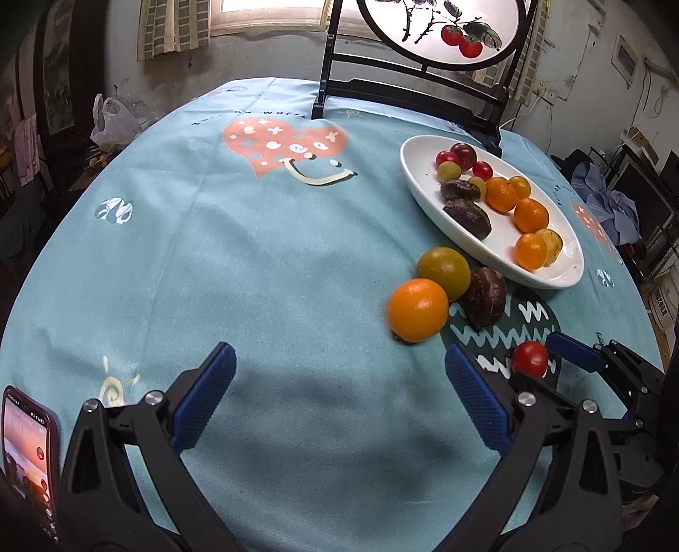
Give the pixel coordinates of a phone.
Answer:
[28,458]

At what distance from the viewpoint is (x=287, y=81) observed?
0.499 metres

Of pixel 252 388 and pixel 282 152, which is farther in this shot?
pixel 282 152

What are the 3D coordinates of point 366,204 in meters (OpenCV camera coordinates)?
(0.024, -0.059, 0.234)

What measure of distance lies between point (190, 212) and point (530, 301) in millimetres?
313

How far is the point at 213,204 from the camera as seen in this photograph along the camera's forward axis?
20.0 cm

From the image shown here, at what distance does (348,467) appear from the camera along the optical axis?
0.105 meters

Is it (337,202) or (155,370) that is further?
(337,202)

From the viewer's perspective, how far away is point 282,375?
13.2 centimetres

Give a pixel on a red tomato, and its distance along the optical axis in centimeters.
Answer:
(530, 359), 13.5 centimeters

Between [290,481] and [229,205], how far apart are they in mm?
204

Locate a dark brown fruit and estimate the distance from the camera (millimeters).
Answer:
(485, 302), 151 millimeters

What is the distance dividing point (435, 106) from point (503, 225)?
30.1cm

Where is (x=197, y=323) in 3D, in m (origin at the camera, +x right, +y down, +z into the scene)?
(-0.086, 0.033, 0.140)

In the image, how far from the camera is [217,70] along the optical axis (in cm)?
76.8

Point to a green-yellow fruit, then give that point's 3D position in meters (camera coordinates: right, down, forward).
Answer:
(444, 271), at (0.068, 0.002, 0.160)

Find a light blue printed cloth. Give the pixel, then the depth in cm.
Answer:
[254, 254], 17.7 cm

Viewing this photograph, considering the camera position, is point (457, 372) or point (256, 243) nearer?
point (457, 372)

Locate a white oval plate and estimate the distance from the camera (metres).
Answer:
(429, 204), 0.196 metres

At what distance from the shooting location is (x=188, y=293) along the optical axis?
14.9cm

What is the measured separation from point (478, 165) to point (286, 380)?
338mm

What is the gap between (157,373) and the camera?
0.115 m

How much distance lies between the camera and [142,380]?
110 mm
